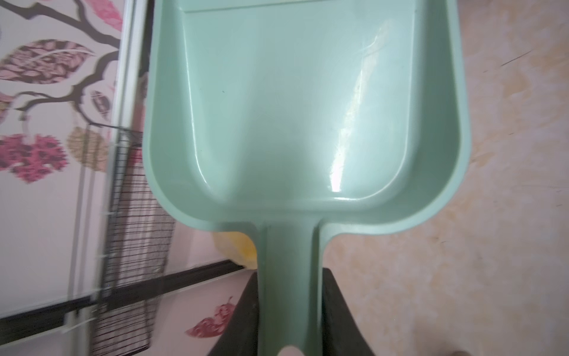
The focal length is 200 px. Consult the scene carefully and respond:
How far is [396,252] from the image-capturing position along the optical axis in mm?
405

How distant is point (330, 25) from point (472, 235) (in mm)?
398

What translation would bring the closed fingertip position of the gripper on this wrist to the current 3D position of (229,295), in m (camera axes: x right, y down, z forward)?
(-0.163, 0.279, 0.470)

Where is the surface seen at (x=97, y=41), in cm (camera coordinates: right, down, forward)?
(-35.4, -22.4, 36.9)

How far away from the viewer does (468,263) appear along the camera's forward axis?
1.083 feet

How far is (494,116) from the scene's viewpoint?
321mm

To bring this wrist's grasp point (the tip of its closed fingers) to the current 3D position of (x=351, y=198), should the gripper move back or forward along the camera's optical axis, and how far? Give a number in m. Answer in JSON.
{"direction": "forward", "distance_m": 0.017}

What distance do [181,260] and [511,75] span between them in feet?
2.574

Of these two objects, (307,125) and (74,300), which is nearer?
(307,125)

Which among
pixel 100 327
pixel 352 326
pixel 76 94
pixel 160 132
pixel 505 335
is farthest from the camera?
pixel 100 327

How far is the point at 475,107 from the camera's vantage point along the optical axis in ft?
1.109

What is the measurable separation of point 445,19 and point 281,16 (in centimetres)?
8.1

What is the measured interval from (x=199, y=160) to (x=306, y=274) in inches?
3.50

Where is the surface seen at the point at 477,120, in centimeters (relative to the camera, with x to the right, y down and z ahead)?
(32.1, -7.8, 33.5)

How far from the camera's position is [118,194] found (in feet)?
1.439

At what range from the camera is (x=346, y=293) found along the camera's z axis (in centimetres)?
47.3

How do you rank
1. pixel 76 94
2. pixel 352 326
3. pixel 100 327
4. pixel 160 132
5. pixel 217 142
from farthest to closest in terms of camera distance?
pixel 100 327 > pixel 76 94 > pixel 217 142 > pixel 160 132 > pixel 352 326

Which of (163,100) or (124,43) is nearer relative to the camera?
(163,100)

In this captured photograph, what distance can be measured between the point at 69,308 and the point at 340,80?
625mm

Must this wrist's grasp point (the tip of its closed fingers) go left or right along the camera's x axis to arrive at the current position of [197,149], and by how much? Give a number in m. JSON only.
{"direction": "left", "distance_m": 0.055}

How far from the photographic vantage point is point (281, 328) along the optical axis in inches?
2.90

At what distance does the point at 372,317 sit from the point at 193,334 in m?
0.398

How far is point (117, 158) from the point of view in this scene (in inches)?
16.59

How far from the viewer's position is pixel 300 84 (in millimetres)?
115

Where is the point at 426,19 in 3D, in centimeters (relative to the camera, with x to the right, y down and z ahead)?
(7.2, -7.3, 10.3)

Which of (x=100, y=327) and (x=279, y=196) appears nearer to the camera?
(x=279, y=196)

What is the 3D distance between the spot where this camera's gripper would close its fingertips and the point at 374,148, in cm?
8.1
